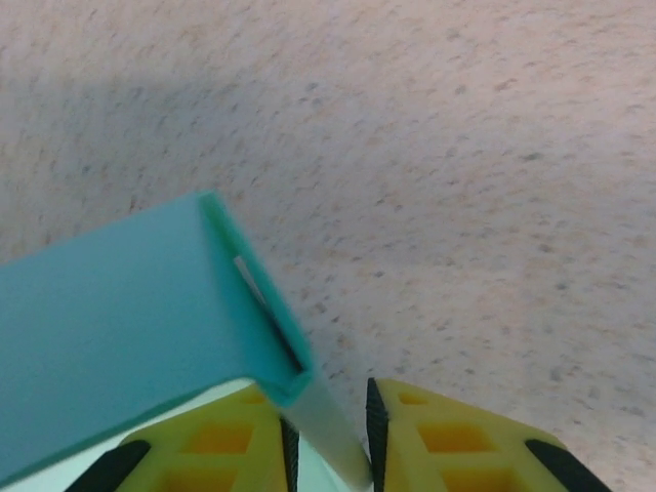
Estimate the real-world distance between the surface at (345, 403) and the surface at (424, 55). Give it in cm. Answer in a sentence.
The segment joining the surface at (345, 403) and the surface at (424, 55) has a length of 16.7 cm.

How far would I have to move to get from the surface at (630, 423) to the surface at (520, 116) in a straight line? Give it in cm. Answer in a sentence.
The surface at (520, 116) lies at a distance from the surface at (630, 423) of about 13.9 cm.

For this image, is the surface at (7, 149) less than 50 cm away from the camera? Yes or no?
Yes.

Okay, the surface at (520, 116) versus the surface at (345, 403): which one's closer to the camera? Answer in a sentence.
Of the surface at (520, 116) and the surface at (345, 403), the camera is closer to the surface at (345, 403).

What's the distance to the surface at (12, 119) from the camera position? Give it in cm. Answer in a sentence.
The estimated depth of the surface at (12, 119) from the camera is 18.4 cm.

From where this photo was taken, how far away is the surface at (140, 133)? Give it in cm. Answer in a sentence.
The surface at (140, 133) lies at roughly 18.4 cm from the camera.

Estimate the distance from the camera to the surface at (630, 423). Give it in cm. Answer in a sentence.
In camera coordinates, the surface at (630, 423) has a depth of 15.5 cm.

